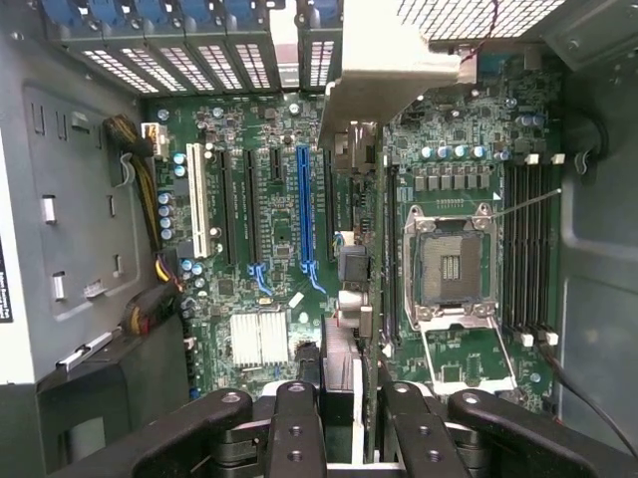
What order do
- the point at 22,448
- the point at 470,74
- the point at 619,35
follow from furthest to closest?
the point at 470,74 > the point at 619,35 > the point at 22,448

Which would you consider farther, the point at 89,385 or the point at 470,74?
the point at 470,74

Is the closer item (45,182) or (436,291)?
(45,182)

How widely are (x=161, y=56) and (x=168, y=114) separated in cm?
8.7

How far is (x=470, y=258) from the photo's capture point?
317mm

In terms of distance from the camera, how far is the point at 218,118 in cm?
30.0

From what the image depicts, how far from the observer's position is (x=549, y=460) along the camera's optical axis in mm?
81

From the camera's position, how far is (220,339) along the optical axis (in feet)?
1.047

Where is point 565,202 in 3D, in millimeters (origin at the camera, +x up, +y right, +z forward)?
(33, 200, 314)

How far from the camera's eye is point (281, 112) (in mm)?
302

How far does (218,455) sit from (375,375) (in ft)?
0.154

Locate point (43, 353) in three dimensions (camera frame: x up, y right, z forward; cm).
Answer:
(-5.0, -12.7, 17.9)

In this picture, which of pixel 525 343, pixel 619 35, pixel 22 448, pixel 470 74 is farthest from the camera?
pixel 525 343

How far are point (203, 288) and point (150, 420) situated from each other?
0.354 ft

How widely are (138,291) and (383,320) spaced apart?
0.189 metres

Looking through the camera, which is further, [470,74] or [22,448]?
[470,74]

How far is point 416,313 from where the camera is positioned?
31.9cm

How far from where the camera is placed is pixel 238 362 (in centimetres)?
31.7

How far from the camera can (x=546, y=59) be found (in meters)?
0.293

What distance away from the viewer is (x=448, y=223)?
31.3cm

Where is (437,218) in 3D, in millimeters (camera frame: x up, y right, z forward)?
(20, 95, 311)

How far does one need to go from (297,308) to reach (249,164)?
0.120 m

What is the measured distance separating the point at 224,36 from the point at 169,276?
15.8 cm
